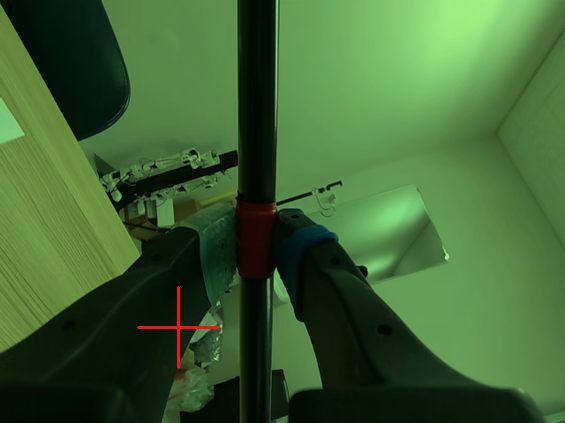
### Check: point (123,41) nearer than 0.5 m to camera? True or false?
False.

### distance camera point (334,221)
2.36 m.

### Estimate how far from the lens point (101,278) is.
0.45 m.

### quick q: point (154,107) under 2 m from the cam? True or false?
True.

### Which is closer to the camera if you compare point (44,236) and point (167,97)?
Point (44,236).

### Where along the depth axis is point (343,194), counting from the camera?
2.36 m.

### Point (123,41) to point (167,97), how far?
0.29 m.

